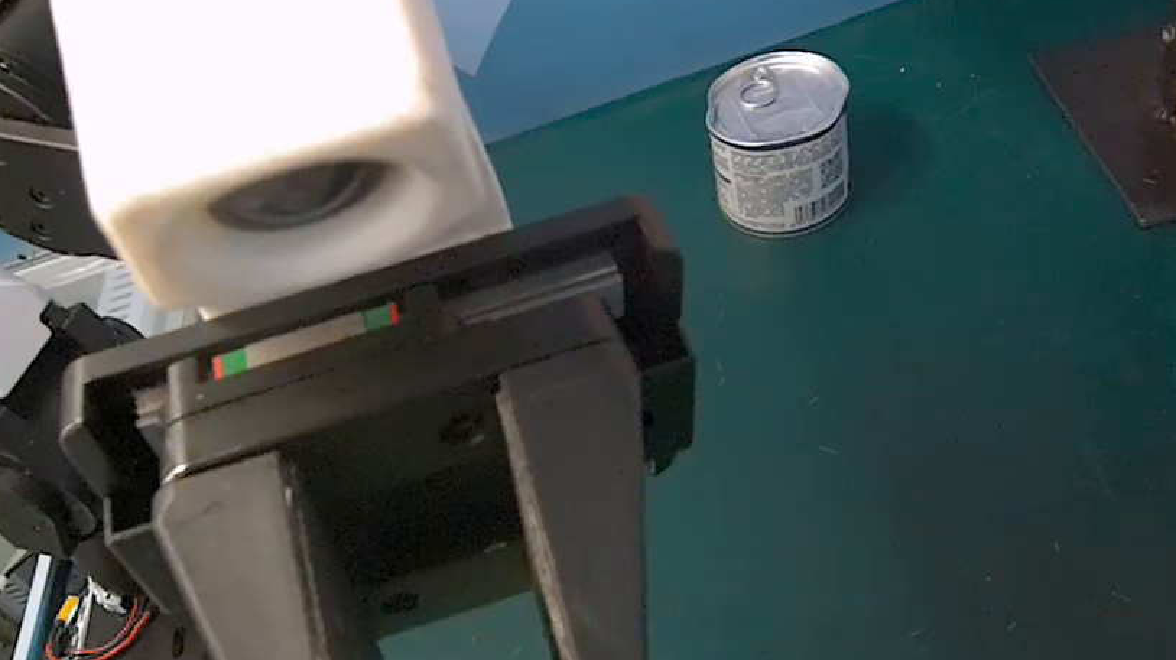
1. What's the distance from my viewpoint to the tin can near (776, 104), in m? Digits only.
0.530
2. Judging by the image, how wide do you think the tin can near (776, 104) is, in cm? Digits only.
6.8
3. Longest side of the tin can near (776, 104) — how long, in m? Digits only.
0.098
